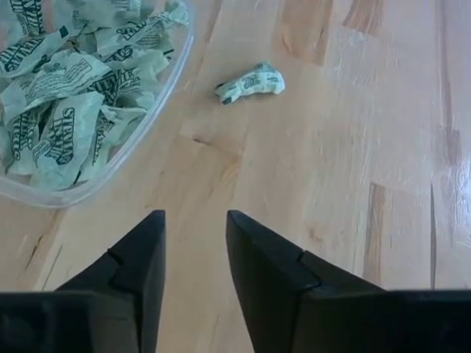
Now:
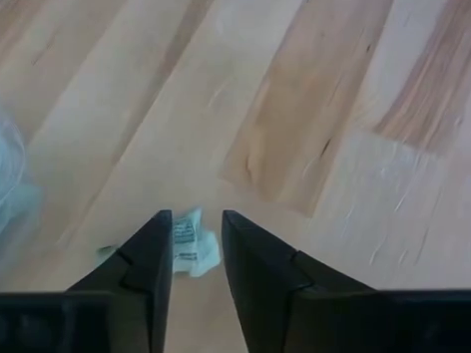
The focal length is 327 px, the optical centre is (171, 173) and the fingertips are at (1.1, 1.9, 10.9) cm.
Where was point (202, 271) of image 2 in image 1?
[279, 89]
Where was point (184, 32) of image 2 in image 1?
out of view
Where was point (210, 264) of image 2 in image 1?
[282, 87]
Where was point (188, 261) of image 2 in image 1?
[273, 82]
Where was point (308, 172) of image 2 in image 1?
[316, 45]
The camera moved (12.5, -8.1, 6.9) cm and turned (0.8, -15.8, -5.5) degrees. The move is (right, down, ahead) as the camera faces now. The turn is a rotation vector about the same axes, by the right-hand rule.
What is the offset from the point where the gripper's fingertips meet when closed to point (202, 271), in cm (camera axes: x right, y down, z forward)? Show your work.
Same point in image 1: (279, 89)
Lens distortion: small
Without the rotation = (279, 89) rotated by (-0.8, 15.8, 5.5) degrees = (401, 99)
Disparity in x = 401 - 202 = 199 px
Pixels from centre = 401 - 171 = 230 px
Depth = (focal length · move right - pixels from centre · move ahead) / disparity = (327 · 12.5 - 230 · 6.9) / 199 = (4087.5 - 1587) / 199 = 2500.5 / 199 = 12.6 cm
Right of the camera = (x - centre x) · depth / focal length = (202 - 171) · 12.6 / 327 = 1.2 cm
Down from the camera = (y - centre y) · depth / focal length = (271 - 173) · 12.6 / 327 = 3.8 cm
From the fingertips = (right, down, depth) - fingertips = (1.2, 3.8, 12.6) - (1.1, 1.9, 10.9) = (0.1, 1.9, 1.7) cm
If I closed now, would that point be between the fingertips? no
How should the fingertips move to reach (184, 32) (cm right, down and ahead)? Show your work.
Same point in image 1: out of view, so can't triangulate
Depth ≈ 17.4 cm
Right of the camera = (x - centre x) · depth / focal length = (184 - 171) · 17.4 / 327 = 0.7 cm
Down from the camera = (y - centre y) · depth / focal length = (32 - 173) · 17.4 / 327 = -7.5 cm
From the fingertips = (right, down, depth) - fingertips = (0.7, -7.5, 17.4) - (1.1, 1.9, 10.9) = (-0.4, -9.4, 6.5) cm
If I closed now, would that point be between the fingertips? no
